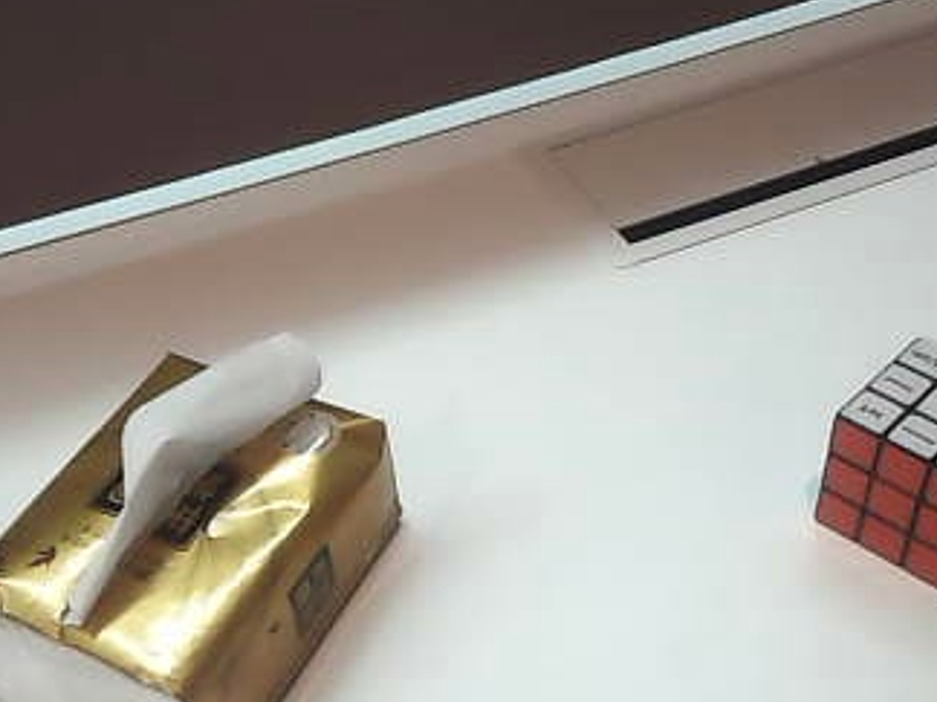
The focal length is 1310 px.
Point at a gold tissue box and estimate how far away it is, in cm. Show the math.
Pixel: (221, 605)
Opposite edges: (58, 477), (313, 647)
Apparent size = sqrt((313 - 58)^2 + (647 - 477)^2) = 306 px
Physical size ≈ 10.6 cm
Distance = focal length * physical size / apparent size = 1310 * 10.6 / 306 = 45.4 cm
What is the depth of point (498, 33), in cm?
67.9
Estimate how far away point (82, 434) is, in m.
0.566
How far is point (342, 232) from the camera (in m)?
0.658
